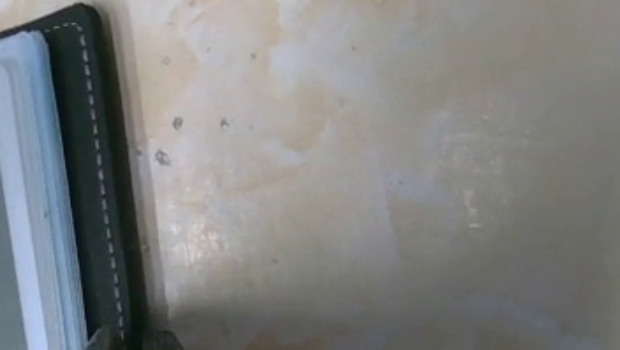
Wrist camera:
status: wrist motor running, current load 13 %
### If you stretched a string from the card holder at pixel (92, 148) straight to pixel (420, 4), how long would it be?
6.6 cm

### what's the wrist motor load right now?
the wrist motor load is 13 %.

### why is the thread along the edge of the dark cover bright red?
it isn't red, the stitching is a pale, whitish colour.

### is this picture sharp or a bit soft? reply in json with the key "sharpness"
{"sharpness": "a bit soft"}

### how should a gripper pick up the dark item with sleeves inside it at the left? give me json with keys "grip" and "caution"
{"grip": "close gently across the cover and the sleeves together", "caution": "don't catch just the loose sleeves, they could bend or pull out"}

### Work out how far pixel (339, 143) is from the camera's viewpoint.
13.3 cm

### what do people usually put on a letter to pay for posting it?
a postage stamp

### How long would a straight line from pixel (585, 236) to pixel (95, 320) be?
8.9 cm

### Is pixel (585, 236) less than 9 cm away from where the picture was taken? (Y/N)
N

